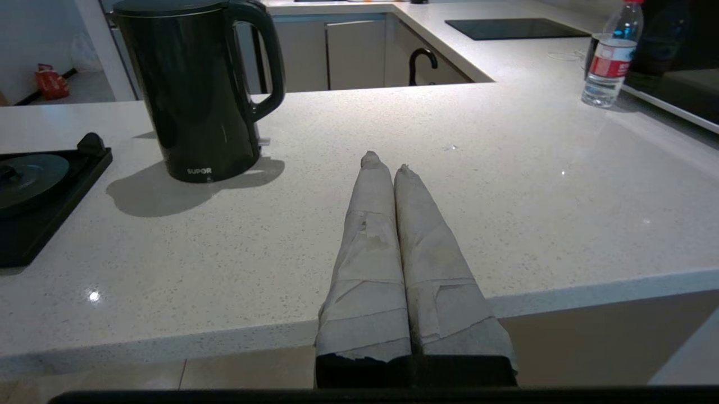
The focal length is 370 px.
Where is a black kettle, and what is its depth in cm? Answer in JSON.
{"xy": [194, 90], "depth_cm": 45.4}
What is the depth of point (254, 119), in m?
0.53
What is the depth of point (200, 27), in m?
0.42
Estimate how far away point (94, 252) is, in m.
0.41
